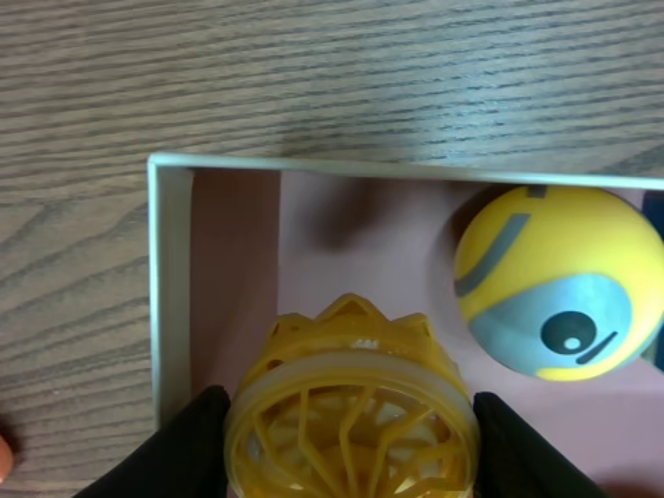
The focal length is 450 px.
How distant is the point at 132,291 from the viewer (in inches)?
7.26

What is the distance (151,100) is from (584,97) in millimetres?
156

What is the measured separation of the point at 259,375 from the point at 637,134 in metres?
0.150

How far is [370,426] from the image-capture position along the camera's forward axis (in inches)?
3.06

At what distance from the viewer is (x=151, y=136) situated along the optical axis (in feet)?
0.568

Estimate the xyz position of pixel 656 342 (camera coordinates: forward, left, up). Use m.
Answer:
(0.137, -0.104, -0.030)

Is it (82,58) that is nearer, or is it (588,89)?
(588,89)

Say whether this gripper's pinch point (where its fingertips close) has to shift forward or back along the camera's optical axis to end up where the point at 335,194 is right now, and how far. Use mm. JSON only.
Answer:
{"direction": "forward", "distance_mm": 71}

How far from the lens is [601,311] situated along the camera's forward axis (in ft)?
0.339

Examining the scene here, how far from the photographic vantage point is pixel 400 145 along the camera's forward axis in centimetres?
16.1

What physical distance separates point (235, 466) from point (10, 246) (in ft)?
0.531

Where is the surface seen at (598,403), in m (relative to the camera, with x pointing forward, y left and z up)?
(0.165, -0.102, -0.059)

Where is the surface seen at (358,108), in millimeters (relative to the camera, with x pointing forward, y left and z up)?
(161, -10, 50)

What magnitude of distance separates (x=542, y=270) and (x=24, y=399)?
0.702 feet

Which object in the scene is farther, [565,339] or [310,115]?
[310,115]

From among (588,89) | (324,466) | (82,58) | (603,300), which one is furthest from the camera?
(82,58)

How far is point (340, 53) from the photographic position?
159mm

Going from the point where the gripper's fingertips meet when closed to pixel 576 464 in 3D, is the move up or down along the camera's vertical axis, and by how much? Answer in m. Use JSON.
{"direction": "down", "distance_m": 0.051}

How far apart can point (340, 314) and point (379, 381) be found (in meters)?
0.022

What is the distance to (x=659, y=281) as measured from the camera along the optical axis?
0.347 ft

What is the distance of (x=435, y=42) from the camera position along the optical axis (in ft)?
0.505

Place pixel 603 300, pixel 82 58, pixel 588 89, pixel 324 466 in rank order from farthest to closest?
pixel 82 58 > pixel 588 89 > pixel 603 300 > pixel 324 466

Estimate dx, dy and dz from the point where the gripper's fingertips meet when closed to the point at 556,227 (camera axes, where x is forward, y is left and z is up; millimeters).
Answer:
(13, -52, 39)

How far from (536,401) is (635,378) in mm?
38

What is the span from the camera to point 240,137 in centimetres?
16.9

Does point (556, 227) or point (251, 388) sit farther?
point (556, 227)

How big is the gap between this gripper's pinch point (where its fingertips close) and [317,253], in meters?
0.083
